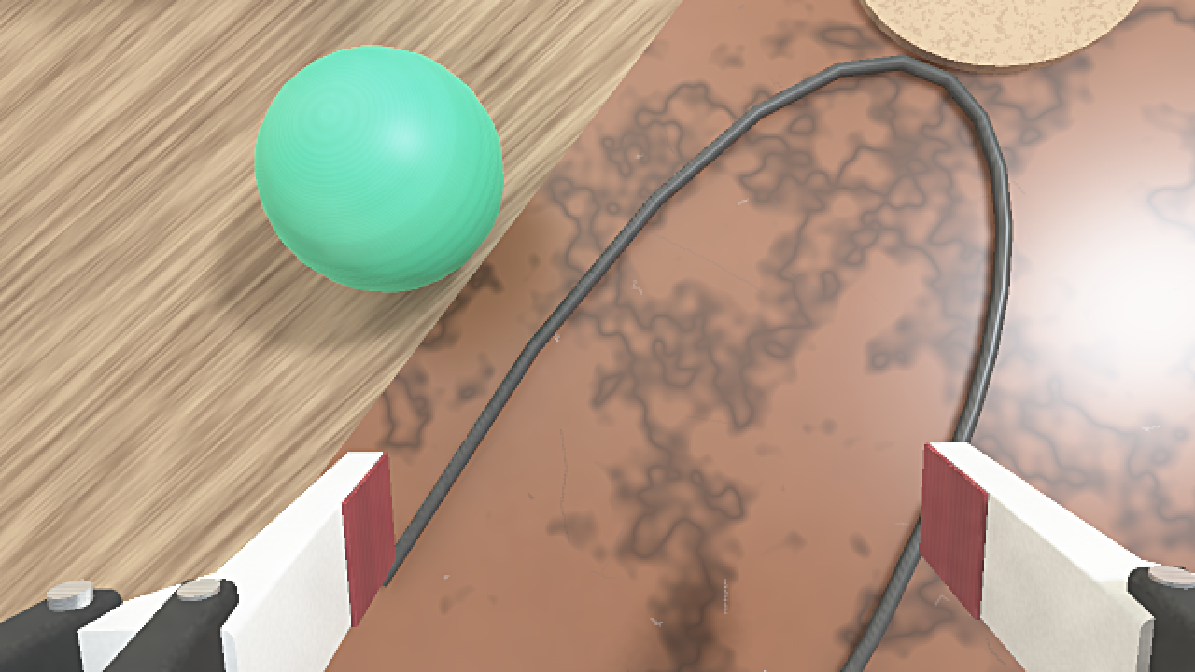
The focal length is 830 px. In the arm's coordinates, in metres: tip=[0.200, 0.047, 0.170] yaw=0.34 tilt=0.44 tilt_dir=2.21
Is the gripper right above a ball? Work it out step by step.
Ball: pixel (379, 168)
Spot straight below the gripper: (681, 511)
Error right in the image ≈ -0.065 m
Error up in the image ≈ 0.079 m
Image right, in the arm's axes = (cos(yaw), sin(yaw)) = (cos(0.34), sin(0.34)) = (0.943, 0.333)
Image up, in the arm's axes = (-sin(yaw), cos(yaw)) = (-0.333, 0.943)
Move = error right · image right + error up · image up = -0.065 · (0.943, 0.333) + 0.079 · (-0.333, 0.943) = (-0.088, 0.053) m
Goal = tip + move = (0.200, 0.047) + (-0.088, 0.053) = (0.112, 0.100) m
Length of the move = √((-0.088)² + 0.053²) = 0.103 m
Lined up (within 0.02 m)? 0.103 ≥ 0.02, so no
